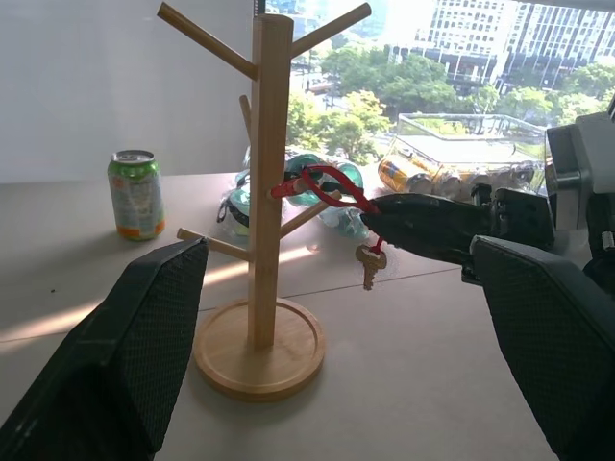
1. what depth is the green can at (135, 195) at
Measure in millimetres. A rough figure will do.
about 472 mm
2. Find the distance between the surface at (368, 399) and the camera. Measure in millimetres. A rough figure will do.
about 305 mm
3. What is the distance between the camera and the surface at (65, 313), in millimetres? A rough figure will do.
about 363 mm
4. What's the distance to the surface at (138, 206) from the camera position, in millimetres? A rough figure will do.
about 477 mm
5. Range to the surface at (275, 294), in millimetres? A rough figure will do.
about 322 mm
6. Tell me the distance from the viewpoint to the surface at (547, 434). Measure in millimetres. A rough figure will do.
about 70 mm
